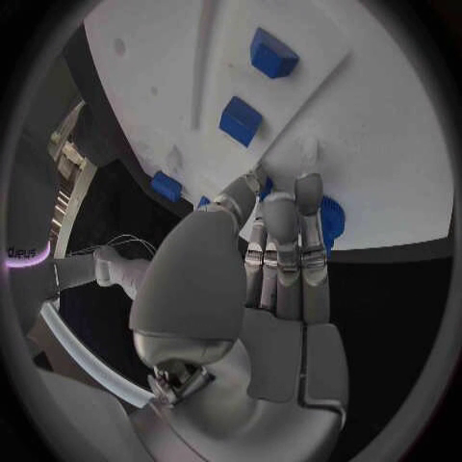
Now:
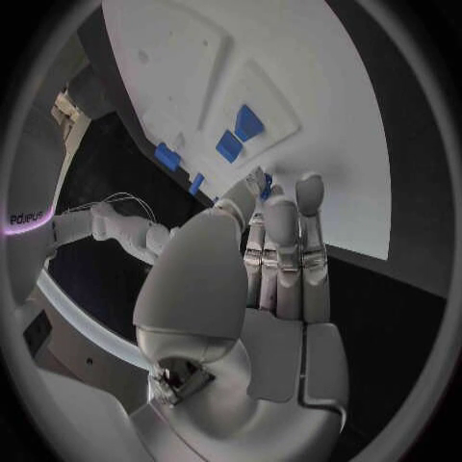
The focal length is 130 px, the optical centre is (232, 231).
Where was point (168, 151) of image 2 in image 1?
[166, 179]
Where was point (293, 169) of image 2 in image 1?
[342, 140]
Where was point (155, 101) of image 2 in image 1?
[140, 108]
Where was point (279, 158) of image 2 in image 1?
[320, 125]
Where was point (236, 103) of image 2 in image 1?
[244, 38]
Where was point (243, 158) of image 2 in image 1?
[262, 143]
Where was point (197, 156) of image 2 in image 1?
[198, 174]
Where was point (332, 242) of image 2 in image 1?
[387, 243]
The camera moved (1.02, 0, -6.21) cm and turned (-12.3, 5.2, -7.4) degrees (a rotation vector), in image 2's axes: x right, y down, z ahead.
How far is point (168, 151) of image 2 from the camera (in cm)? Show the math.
In image 1: (166, 179)
Lens distortion: too large to triangulate
Depth by eye ≈ 25.5 cm
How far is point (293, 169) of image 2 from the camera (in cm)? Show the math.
In image 1: (342, 140)
Lens distortion: too large to triangulate
Depth by eye ≈ 11.5 cm
